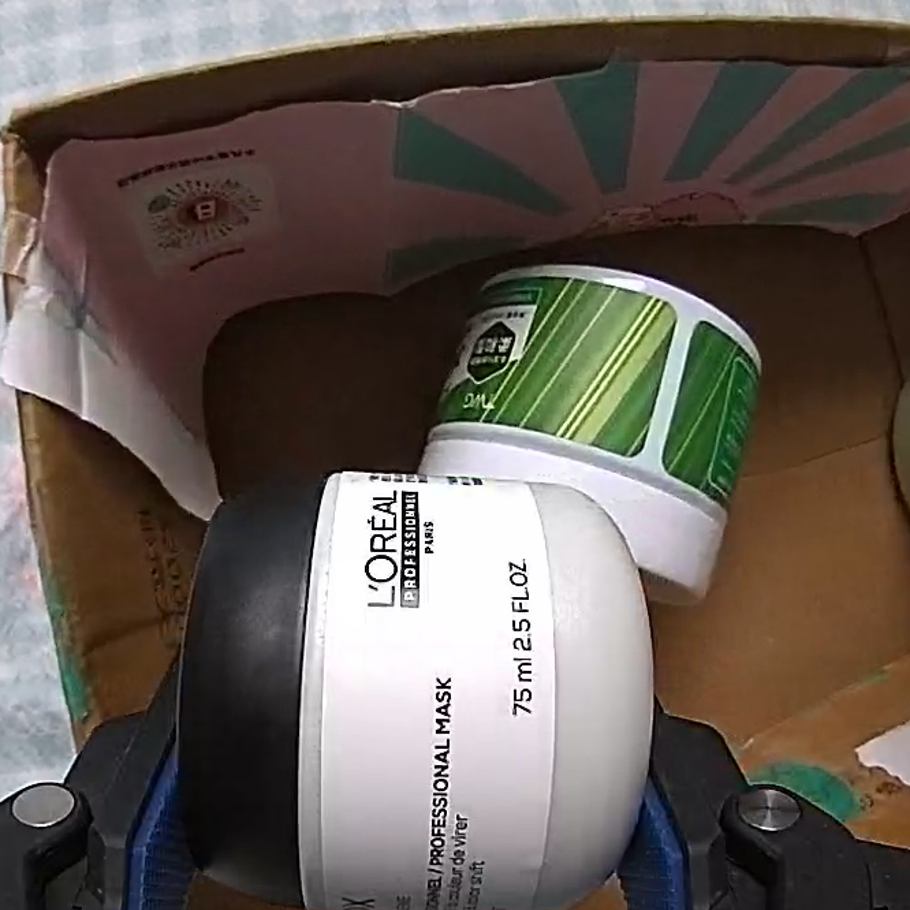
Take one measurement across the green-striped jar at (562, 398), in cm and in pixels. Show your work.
True size ≈ 6.3 cm
Edge pixels: (455, 354), (739, 472)
Apparent size = √((739 - 455)² + (472 - 354)²) = 308 px
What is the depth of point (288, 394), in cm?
20.7
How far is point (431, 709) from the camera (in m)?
0.073
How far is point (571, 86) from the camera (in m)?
0.139
